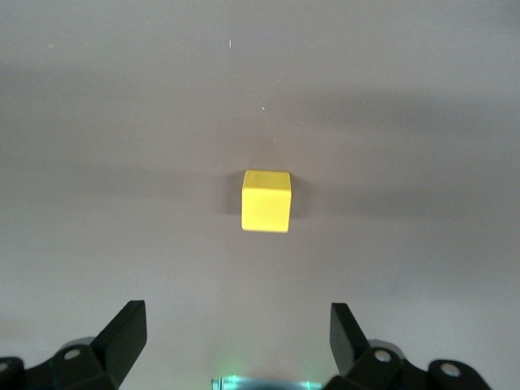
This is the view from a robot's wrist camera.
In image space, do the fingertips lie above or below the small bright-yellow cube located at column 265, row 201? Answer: Below.
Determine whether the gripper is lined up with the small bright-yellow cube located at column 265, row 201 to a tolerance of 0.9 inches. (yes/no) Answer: No.
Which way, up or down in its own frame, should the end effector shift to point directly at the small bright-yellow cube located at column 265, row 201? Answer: Up.
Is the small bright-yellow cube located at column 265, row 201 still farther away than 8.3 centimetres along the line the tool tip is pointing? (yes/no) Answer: Yes.
